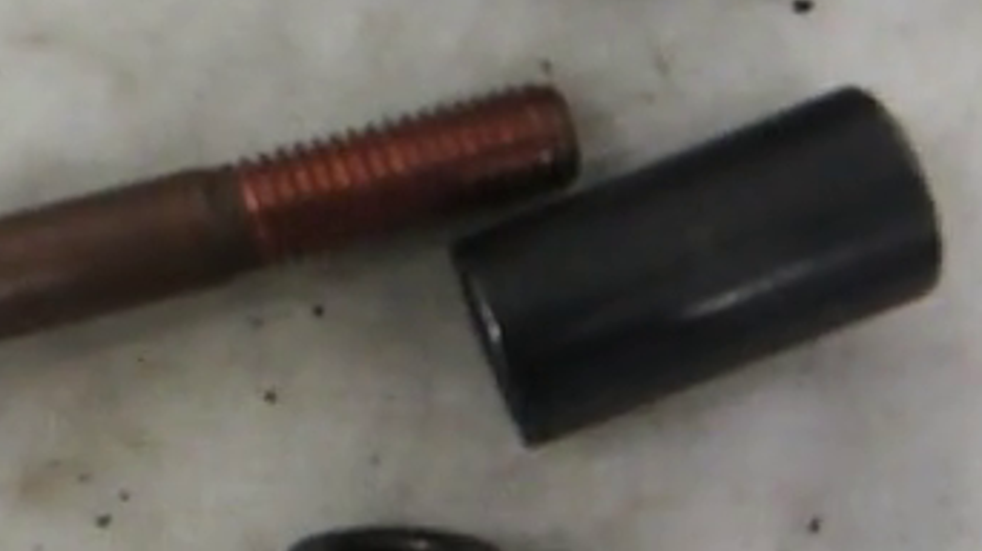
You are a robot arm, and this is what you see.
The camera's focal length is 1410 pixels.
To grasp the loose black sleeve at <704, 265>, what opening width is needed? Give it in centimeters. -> Roughly 1.7 cm.
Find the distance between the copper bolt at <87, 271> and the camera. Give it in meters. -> Around 0.110 m.
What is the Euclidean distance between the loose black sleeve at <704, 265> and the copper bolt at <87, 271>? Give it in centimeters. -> Approximately 4.7 cm.
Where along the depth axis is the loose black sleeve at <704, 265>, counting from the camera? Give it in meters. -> The loose black sleeve at <704, 265> sits about 0.105 m away.
